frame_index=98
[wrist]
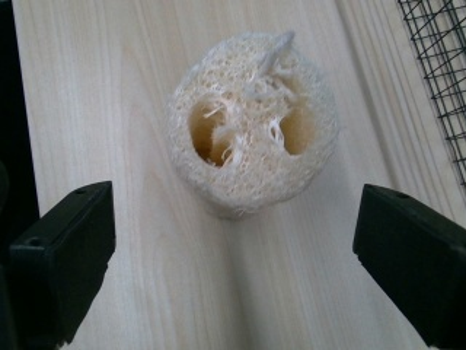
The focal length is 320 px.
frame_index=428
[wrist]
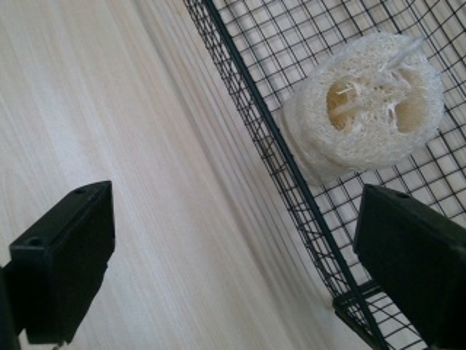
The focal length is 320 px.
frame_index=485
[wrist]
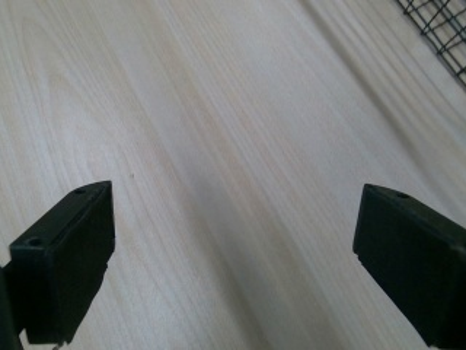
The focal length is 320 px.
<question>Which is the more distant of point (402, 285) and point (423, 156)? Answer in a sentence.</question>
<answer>Measured from the camera, the farther of point (402, 285) and point (423, 156) is point (423, 156).</answer>
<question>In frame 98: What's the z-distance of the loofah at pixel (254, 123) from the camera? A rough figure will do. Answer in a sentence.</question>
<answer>Along the camera's viewing axis, the loofah at pixel (254, 123) is 11 centimeters out.</answer>
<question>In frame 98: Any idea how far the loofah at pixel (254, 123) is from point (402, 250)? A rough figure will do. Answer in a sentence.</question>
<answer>The vector from the loofah at pixel (254, 123) to point (402, 250) has a length of 6 centimeters.</answer>
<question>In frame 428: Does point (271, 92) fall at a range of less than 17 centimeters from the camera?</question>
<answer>no</answer>
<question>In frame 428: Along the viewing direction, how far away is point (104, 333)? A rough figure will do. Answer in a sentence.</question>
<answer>Measured from the camera, point (104, 333) is 21 centimeters away.</answer>
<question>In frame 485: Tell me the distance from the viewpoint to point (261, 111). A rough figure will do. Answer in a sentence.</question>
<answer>In camera coordinates, point (261, 111) has a depth of 16 centimeters.</answer>
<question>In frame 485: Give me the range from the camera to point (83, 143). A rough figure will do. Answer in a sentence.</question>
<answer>Point (83, 143) has a depth from the camera of 16 centimeters.</answer>
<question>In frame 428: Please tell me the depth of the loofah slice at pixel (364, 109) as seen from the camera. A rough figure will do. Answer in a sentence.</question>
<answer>The estimated depth of the loofah slice at pixel (364, 109) from the camera is 15 centimeters.</answer>
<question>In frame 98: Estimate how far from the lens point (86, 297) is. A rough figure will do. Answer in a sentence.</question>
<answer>The z-distance from the camera to point (86, 297) is 7 centimeters.</answer>
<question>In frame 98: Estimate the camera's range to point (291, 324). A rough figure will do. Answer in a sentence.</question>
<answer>Point (291, 324) appears at a camera distance of 18 centimeters.</answer>
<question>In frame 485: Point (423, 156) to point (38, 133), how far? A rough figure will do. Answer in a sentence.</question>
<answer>The distance separating point (423, 156) and point (38, 133) is roughly 20 centimeters.</answer>
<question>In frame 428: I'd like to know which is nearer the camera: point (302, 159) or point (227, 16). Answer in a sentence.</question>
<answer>Comparing point (302, 159) and point (227, 16), the smaller distance from the camera belongs to point (302, 159).</answer>
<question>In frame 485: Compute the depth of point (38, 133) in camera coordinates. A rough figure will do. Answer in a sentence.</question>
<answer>The range from the camera to point (38, 133) is 16 centimeters.</answer>
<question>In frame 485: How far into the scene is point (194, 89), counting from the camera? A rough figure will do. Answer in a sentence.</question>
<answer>The z-distance from the camera to point (194, 89) is 17 centimeters.</answer>
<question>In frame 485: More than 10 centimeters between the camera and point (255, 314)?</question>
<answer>yes</answer>
